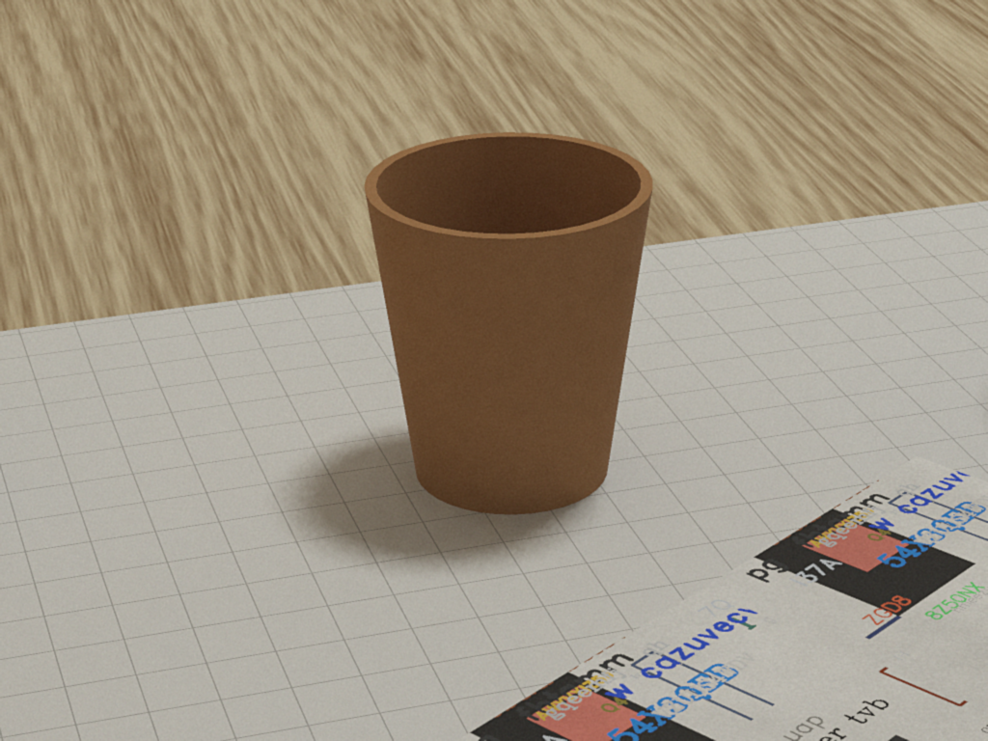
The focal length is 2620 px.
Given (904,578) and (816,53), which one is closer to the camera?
(904,578)

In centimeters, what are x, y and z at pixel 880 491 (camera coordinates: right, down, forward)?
(8.2, 2.6, 55.7)

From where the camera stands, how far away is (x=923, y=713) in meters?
0.480

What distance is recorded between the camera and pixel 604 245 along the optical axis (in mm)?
637

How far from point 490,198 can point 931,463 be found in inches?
6.71

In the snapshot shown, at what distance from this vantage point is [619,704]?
19.06 inches

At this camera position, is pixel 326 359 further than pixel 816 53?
No

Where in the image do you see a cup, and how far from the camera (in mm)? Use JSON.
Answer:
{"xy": [509, 310], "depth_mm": 637}

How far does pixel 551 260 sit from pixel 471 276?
0.065 feet

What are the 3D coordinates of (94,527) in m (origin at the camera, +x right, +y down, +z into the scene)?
(-0.102, 0.040, 0.668)

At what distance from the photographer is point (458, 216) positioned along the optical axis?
2.270 feet

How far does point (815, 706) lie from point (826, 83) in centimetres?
51.6

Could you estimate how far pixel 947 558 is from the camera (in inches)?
20.92

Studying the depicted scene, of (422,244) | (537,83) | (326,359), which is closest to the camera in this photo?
(422,244)

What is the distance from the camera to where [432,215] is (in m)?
0.688

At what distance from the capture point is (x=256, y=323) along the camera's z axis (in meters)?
0.779

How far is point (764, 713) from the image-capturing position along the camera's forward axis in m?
0.481

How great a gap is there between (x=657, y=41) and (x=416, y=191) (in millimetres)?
350
